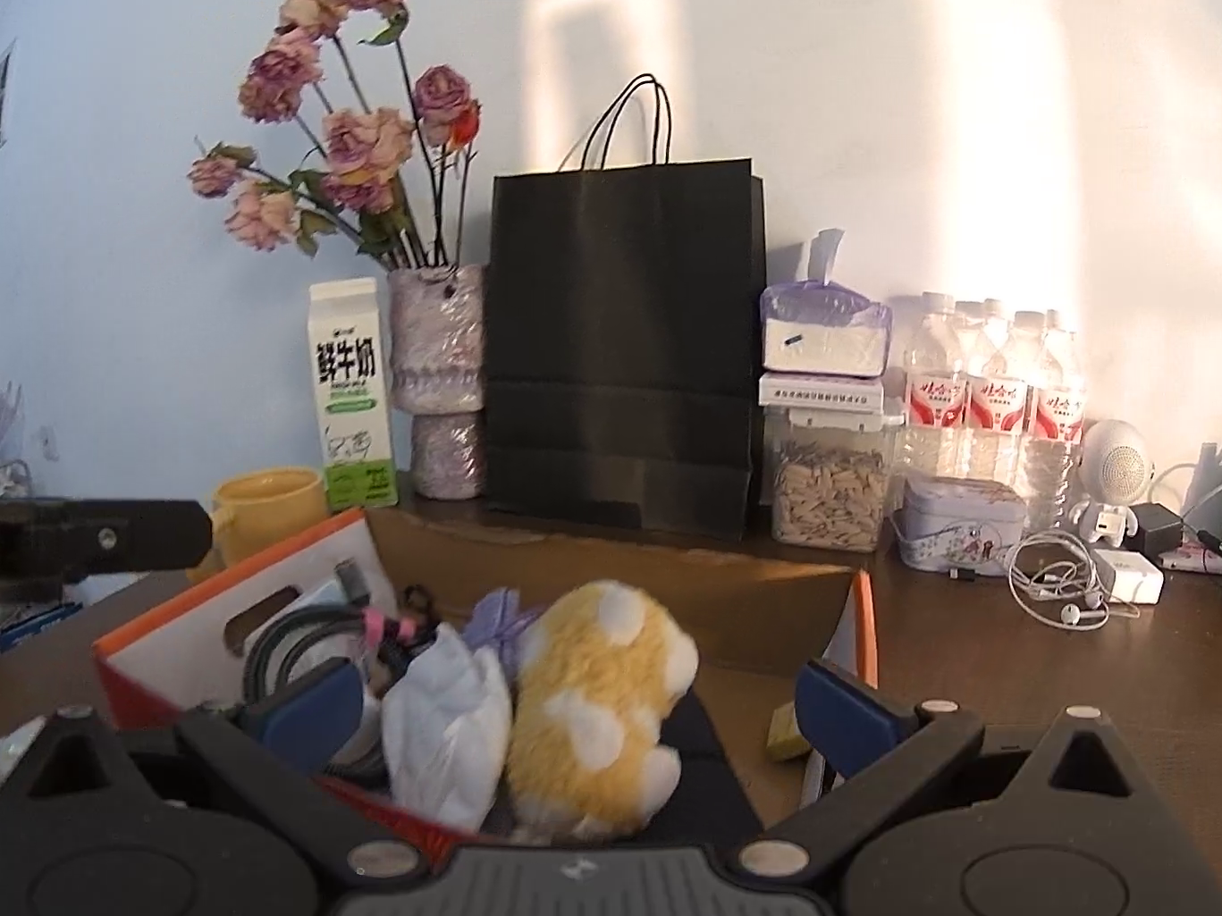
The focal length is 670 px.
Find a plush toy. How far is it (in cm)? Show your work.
Position in the image: (606, 663)
Edges: (517, 704), (664, 718)
Size in pixels = sqrt((664 - 517)**2 + (718 - 704)**2) = 148 px
Actual size ~ 5.4 cm
Depth = focal length * actual size / size in pixels = 670 * 5.4 / 148 = 24.4 cm
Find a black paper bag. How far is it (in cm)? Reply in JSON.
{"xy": [626, 280], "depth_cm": 56.3}
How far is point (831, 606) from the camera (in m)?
0.348
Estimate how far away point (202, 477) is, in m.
1.024
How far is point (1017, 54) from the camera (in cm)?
43.4
